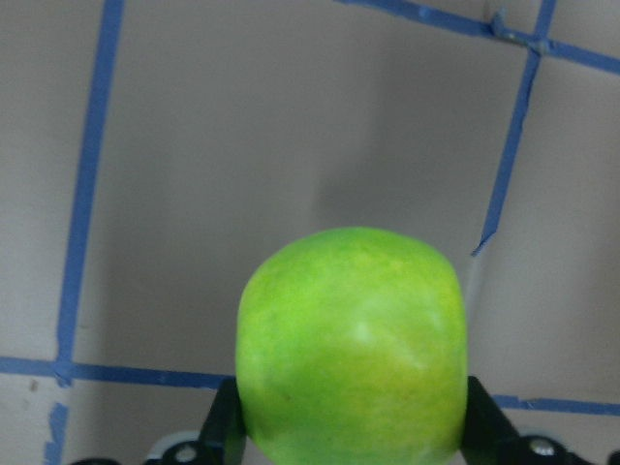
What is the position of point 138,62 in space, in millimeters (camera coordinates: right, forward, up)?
(-93, 240, 92)

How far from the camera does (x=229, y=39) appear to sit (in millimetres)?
247

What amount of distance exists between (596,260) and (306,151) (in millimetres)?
218

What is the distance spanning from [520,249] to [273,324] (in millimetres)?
222

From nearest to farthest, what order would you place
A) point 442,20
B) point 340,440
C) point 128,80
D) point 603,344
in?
point 340,440 → point 128,80 → point 442,20 → point 603,344

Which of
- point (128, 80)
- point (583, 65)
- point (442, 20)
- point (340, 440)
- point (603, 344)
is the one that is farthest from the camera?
point (603, 344)

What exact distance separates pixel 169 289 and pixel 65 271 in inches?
2.23

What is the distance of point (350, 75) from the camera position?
0.857 feet

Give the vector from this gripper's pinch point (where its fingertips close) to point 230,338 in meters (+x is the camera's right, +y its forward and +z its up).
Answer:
(-0.063, 0.114, -0.006)

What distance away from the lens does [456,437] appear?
0.140m

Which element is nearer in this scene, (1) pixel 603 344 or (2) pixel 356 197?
(2) pixel 356 197

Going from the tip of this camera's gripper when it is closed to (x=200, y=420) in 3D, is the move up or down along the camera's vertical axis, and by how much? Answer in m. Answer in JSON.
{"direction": "down", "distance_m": 0.059}

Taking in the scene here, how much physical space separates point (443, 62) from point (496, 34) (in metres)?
0.038

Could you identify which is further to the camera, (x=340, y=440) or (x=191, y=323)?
(x=191, y=323)

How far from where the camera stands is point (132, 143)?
9.70 inches

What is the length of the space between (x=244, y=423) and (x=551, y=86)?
27.3 centimetres

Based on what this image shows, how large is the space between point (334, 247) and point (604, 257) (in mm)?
259

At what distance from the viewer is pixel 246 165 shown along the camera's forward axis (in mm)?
259

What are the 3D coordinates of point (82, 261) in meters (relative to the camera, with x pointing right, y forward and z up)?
(-0.129, 0.252, -0.015)

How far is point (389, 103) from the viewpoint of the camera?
0.880 feet

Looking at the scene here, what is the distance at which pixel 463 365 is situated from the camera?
0.142 m

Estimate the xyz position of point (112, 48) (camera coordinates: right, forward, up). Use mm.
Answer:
(-106, 237, 98)

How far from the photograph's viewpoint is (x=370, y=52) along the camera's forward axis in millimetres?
261

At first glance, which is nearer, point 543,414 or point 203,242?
point 203,242

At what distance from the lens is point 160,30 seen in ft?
0.786

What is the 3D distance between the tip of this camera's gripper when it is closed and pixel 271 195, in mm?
137

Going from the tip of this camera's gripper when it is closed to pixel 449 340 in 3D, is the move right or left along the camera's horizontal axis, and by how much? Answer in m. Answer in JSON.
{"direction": "right", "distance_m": 0.028}
